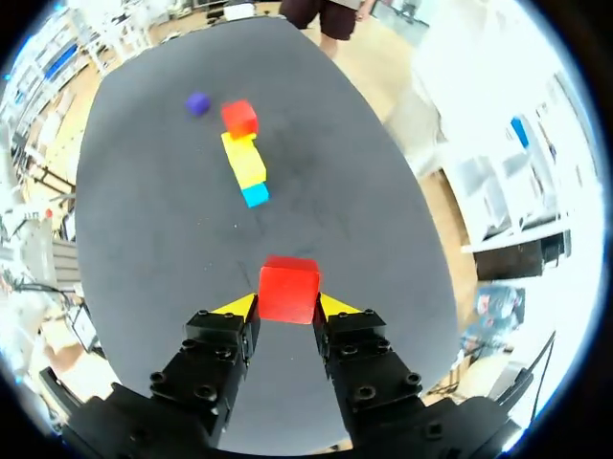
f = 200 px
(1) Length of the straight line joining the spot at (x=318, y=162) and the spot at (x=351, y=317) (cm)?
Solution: About 27.5 cm
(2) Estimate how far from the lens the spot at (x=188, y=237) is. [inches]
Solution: About 10.4 in
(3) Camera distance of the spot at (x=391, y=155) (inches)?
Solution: About 13.2 in
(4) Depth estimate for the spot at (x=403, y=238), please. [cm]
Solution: About 30.5 cm
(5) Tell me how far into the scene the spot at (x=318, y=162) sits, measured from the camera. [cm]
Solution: About 31.3 cm
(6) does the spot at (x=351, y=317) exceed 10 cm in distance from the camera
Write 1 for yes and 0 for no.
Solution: 0
